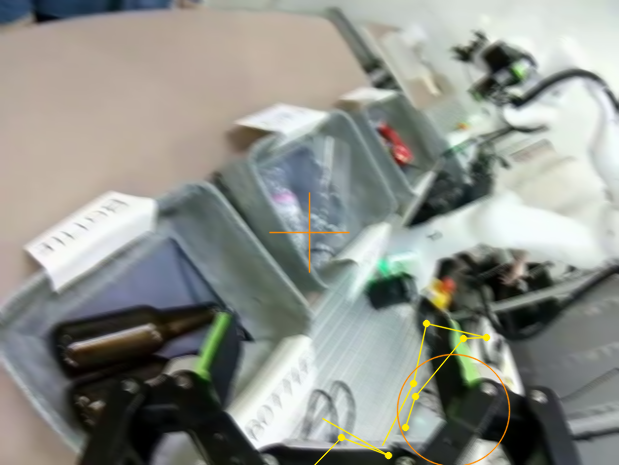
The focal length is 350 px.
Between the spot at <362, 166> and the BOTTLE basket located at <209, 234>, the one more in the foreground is the BOTTLE basket located at <209, 234>.
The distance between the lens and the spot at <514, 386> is 47 inches.
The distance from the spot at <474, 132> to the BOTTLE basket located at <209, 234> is 74 inches.
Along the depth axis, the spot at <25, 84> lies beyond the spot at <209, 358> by 8 inches.
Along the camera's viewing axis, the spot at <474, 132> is 73 inches out.
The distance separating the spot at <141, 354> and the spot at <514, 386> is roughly 57 inches.
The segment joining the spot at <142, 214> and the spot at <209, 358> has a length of 10 inches.
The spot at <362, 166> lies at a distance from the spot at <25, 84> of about 23 inches.
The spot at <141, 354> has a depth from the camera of 13 inches.
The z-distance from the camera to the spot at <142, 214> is 13 inches.
